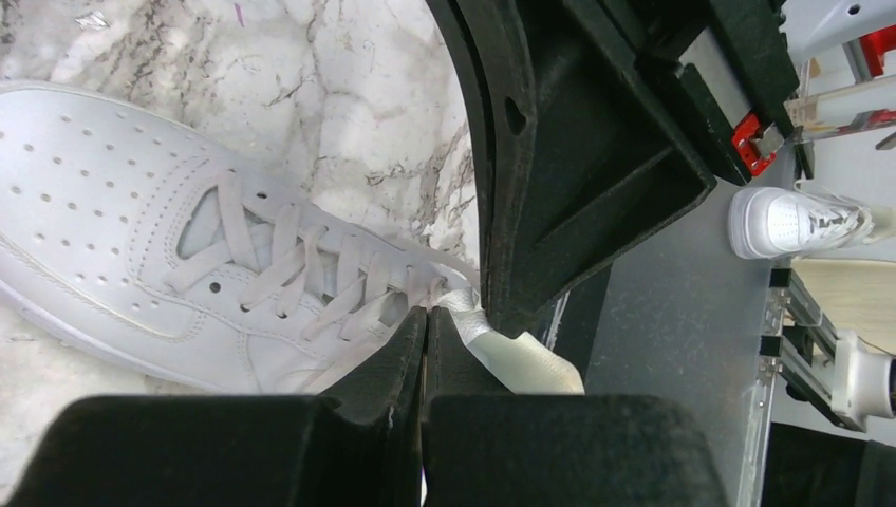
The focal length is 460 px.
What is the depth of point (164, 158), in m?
0.167
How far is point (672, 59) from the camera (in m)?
0.096
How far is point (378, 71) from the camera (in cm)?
29.3
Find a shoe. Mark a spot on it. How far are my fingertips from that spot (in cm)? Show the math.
Where the fingertips would meet: at (429, 316), depth ≈ 14.9 cm
Shoe: at (785, 222), depth ≈ 58.5 cm
Forward = object depth − fingertip depth = 58.5 − 14.9 = 43.6 cm
Right of the fingertips ≈ 43.8 cm
Down from the fingertips ≈ -6.6 cm
Distance = √(forward² + right² + down²) = √(43.6² + 43.8² + (-6.6)²) = 62.2 cm
